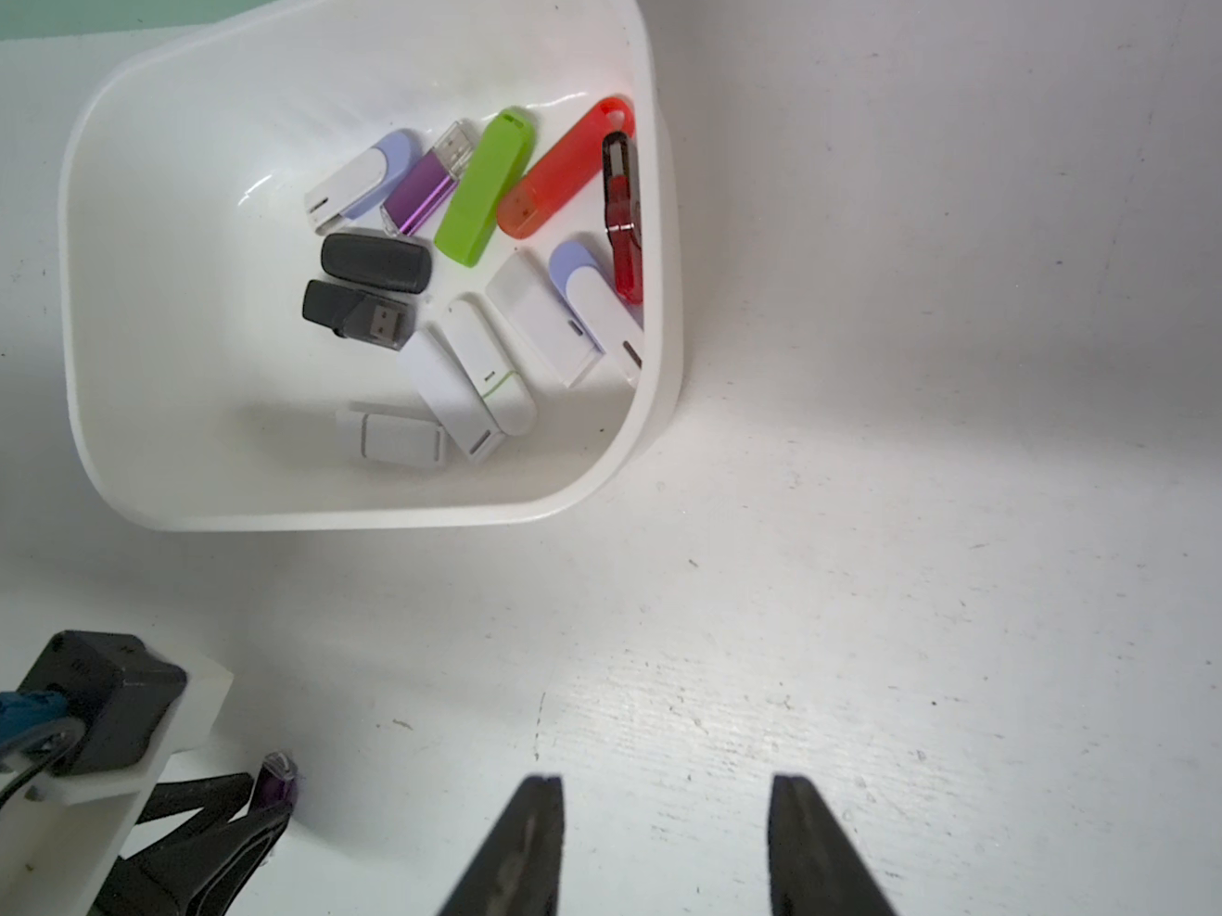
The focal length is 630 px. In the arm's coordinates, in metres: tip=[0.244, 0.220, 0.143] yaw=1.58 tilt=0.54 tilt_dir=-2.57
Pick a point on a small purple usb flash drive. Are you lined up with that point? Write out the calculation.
Small purple usb flash drive: at (435, 174)
Spot straight below the gripper: (767, 603)
Error right in the image: about -0.138 m
Error up in the image: about 0.155 m
Image right, in the arm's axes = (cos(yaw), sin(yaw)) = (cos(1.58), sin(1.58)) = (-0.009, 1.000)
Image up, in the arm's axes = (-sin(yaw), cos(yaw)) = (-1.000, -0.009)
Move = error right * image right + error up * image up = -0.138 * (-0.009, 1.000) + 0.155 * (-1.000, -0.009) = (-0.154, -0.139) m
New position = tip + move = (0.244, 0.220) + (-0.154, -0.139) = (0.090, 0.081) m
Length of the move = sqrt((-0.154)^2 + (-0.139)^2) = 0.207 m
Lined up (within 0.02 m)? 0.207 >= 0.02, so no
